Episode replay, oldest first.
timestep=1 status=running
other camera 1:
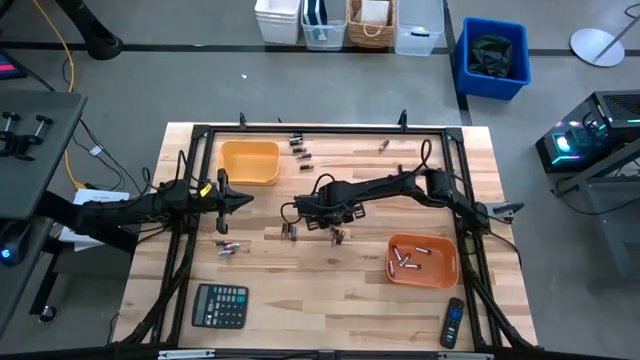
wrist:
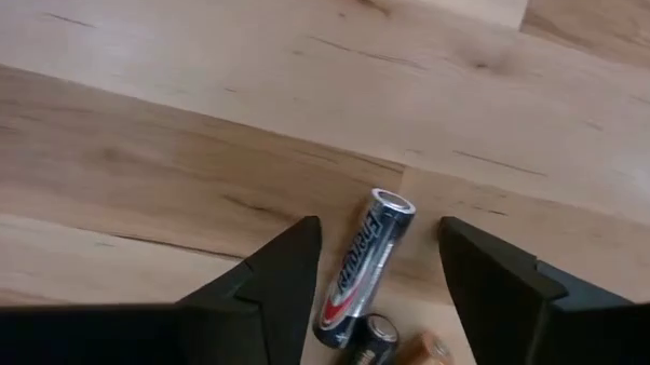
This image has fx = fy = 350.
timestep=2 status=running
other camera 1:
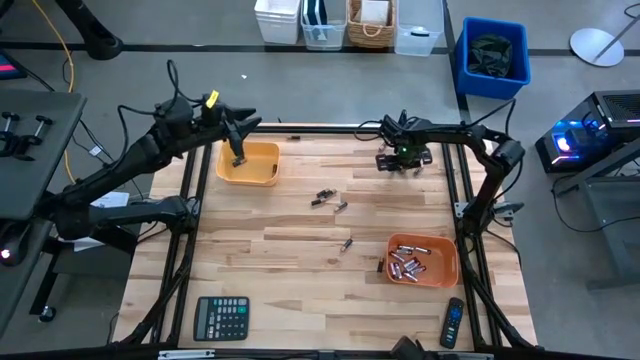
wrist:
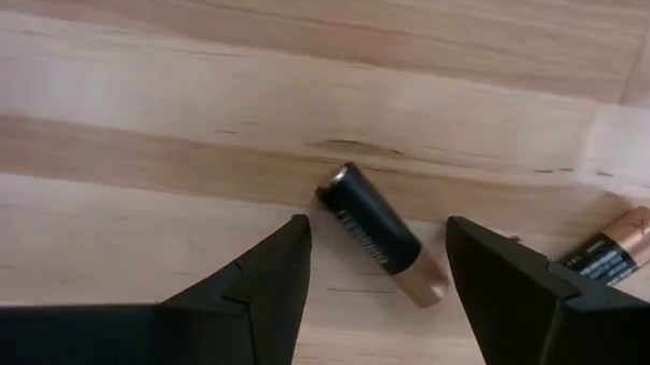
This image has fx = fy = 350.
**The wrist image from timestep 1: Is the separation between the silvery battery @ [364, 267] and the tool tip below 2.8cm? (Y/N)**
Y

